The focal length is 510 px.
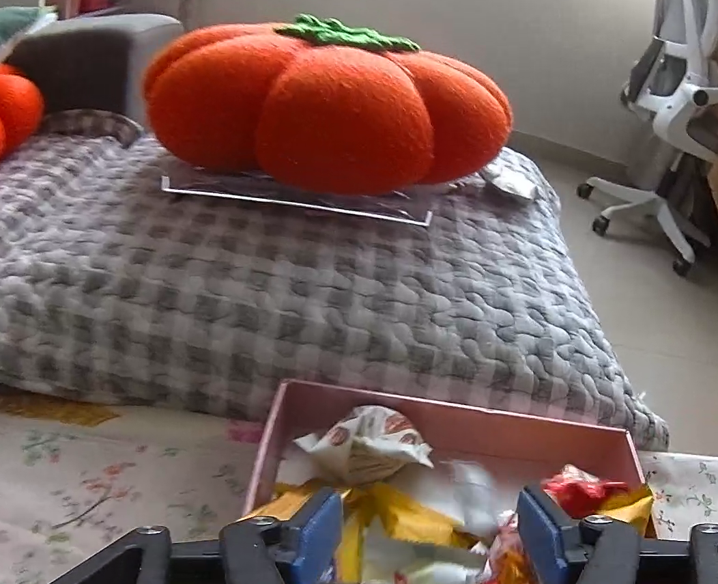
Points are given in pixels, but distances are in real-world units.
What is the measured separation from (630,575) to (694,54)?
5.526 feet

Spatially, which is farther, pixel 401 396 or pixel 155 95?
pixel 155 95

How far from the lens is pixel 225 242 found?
1.292ft

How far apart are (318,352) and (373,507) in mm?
114

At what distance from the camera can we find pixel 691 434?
2.926 feet

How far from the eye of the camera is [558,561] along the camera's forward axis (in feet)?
0.27

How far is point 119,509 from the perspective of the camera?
0.28 meters

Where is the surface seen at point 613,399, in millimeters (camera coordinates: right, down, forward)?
(203, 82, 365)

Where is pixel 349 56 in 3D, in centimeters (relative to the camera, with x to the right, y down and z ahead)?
(-1.4, -20.2, 40.4)

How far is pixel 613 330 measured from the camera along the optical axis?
1.16m

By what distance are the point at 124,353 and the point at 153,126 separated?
0.20 metres

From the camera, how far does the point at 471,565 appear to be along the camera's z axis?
215 millimetres

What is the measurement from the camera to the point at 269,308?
0.35m

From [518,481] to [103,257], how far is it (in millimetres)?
351

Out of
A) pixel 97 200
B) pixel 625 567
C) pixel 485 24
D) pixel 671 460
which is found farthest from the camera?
pixel 485 24

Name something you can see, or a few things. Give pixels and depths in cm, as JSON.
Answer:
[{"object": "grey checked blanket", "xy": [241, 292], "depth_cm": 35.5}, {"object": "open pink cardboard box", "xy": [451, 412], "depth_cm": 33.2}]

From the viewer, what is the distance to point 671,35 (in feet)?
4.36

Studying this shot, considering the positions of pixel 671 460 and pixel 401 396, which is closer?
pixel 401 396
